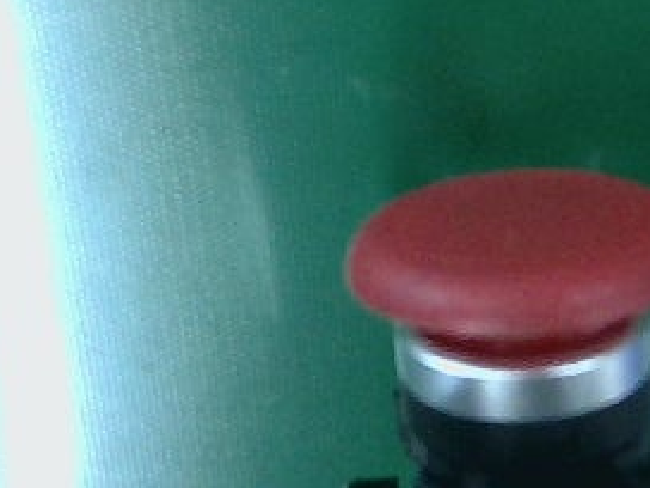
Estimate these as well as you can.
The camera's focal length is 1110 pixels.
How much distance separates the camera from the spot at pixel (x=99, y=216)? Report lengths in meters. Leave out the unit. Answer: 0.166
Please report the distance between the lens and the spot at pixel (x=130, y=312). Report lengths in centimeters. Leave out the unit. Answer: 17.1
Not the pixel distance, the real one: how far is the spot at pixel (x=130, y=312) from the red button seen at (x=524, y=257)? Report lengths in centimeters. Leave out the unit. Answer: 6.8
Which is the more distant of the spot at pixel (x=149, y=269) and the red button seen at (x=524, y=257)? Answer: spot at pixel (x=149, y=269)
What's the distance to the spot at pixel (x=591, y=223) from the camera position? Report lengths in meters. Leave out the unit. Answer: 0.132
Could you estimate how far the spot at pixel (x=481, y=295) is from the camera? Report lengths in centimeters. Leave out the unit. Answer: 12.4
